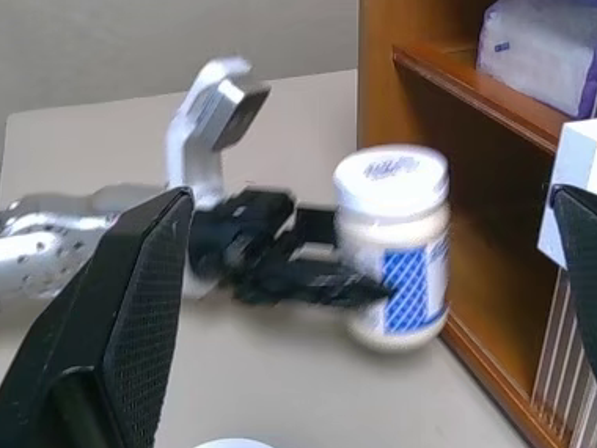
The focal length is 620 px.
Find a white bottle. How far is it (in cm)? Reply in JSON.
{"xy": [391, 219], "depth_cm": 30.1}
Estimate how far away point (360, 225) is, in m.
0.309
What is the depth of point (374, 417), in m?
0.332
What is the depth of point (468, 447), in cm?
31.3
